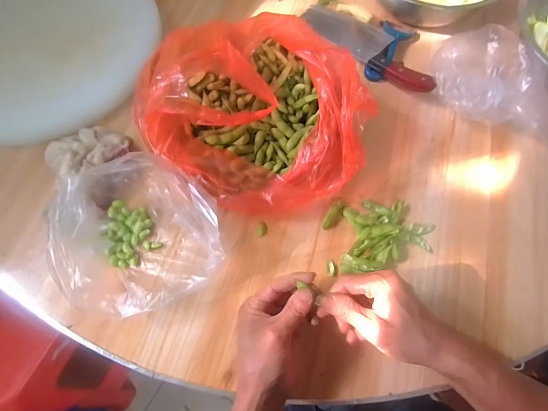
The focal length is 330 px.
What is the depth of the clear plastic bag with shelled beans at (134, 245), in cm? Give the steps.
Edges: (47, 234), (220, 234)
Physical size ≈ 21.1 cm
Size in pixels = 220 - 47 = 173 px
Distance = focal length * physical size / size in pixels = 330 * 21.1 / 173 = 40.2 cm
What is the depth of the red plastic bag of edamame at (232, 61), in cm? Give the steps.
Edges: (134, 110), (377, 110)
Physical size ≈ 33.6 cm
Size in pixels = 377 - 134 = 243 px
Distance = focal length * physical size / size in pixels = 330 * 33.6 / 243 = 45.6 cm
